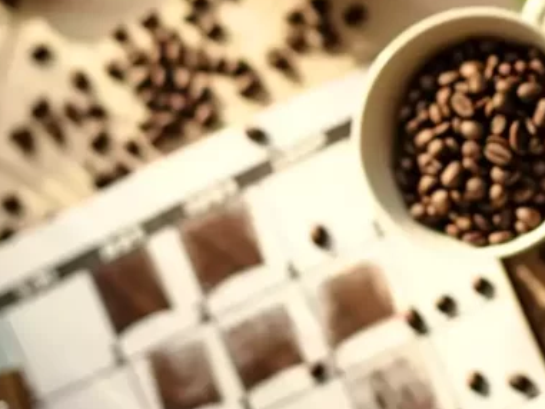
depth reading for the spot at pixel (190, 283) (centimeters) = 76.9
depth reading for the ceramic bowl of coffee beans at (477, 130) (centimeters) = 72.5
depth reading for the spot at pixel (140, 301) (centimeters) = 77.0
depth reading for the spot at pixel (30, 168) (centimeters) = 79.2
